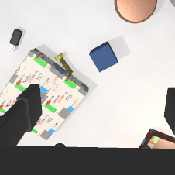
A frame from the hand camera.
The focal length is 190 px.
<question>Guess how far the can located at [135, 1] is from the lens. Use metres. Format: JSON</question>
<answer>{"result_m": 0.345}</answer>
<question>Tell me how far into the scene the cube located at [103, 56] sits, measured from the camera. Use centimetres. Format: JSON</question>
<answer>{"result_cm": 38.6}</answer>
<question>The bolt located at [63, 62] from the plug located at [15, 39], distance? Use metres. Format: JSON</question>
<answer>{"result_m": 0.117}</answer>
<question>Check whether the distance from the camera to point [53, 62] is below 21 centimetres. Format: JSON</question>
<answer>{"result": false}</answer>
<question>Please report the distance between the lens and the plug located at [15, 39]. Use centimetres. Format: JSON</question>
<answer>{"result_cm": 42.4}</answer>
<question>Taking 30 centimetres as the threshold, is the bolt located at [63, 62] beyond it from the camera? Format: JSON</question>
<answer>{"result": true}</answer>
